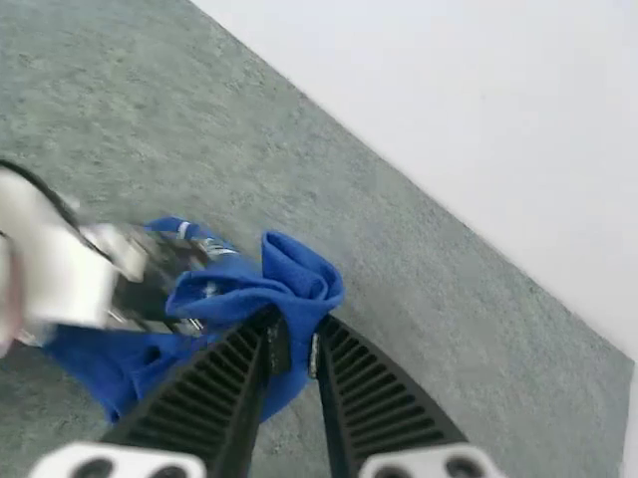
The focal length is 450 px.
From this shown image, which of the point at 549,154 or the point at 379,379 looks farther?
the point at 549,154

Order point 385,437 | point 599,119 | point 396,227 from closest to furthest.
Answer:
point 385,437 → point 599,119 → point 396,227

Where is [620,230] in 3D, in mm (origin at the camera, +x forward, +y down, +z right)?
(439, -5, 295)

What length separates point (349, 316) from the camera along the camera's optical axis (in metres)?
0.414

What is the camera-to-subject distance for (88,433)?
300 mm

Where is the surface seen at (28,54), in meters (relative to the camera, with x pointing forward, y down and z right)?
(0.365, -0.146, -0.231)

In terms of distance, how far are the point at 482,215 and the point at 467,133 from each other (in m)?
0.104

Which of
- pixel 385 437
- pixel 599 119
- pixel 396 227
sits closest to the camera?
pixel 385 437

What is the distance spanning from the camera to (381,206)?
1.542 ft

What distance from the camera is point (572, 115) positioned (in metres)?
0.384

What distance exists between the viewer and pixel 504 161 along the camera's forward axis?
1.461 feet

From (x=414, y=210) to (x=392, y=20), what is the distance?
0.188 meters

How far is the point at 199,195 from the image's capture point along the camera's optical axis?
1.274 feet

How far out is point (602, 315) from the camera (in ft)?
1.721

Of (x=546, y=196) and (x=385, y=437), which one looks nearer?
(x=385, y=437)

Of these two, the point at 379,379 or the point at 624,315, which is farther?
the point at 624,315

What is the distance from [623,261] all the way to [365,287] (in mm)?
269

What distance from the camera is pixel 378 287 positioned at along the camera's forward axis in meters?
0.437

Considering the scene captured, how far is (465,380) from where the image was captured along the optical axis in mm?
446

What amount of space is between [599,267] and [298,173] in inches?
13.08

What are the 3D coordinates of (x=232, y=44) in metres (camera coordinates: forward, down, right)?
(0.455, -0.192, -0.083)

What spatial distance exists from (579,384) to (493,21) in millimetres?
401

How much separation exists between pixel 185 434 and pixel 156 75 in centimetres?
39.1
